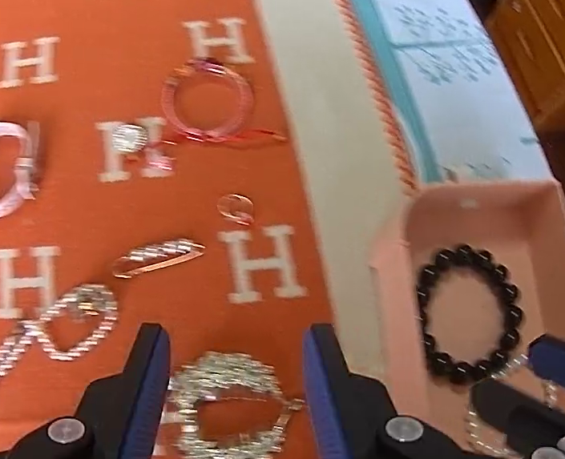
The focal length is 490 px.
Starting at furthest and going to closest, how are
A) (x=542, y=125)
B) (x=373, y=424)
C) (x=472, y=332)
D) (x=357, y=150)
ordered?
1. (x=542, y=125)
2. (x=357, y=150)
3. (x=472, y=332)
4. (x=373, y=424)

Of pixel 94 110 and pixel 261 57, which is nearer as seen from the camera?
pixel 94 110

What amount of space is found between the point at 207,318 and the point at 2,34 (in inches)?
11.43

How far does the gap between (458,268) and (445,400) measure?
89mm

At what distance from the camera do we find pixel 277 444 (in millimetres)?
272

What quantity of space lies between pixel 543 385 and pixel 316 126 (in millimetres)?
249

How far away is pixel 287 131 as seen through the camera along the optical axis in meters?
0.340

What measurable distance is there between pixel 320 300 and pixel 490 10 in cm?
143.8

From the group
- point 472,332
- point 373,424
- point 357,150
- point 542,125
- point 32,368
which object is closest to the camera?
point 373,424

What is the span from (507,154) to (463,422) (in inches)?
8.24

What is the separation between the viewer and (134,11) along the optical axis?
0.361 m

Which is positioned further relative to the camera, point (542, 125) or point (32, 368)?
point (542, 125)

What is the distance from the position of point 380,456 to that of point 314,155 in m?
0.273

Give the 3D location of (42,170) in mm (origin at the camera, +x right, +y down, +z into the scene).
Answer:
(-164, -40, 306)

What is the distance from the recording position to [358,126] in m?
0.350

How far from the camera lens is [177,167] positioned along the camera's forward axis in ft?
1.052

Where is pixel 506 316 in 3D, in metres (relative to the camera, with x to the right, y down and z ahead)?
(0.153, 0.060, 0.307)

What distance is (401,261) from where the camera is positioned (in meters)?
0.268

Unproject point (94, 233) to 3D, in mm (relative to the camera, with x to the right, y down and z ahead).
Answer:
(-120, 3, 298)

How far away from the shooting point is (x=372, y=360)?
0.973 ft

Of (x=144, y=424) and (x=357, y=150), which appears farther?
(x=357, y=150)

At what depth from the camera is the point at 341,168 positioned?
1.104 ft

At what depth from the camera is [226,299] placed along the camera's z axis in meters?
0.297
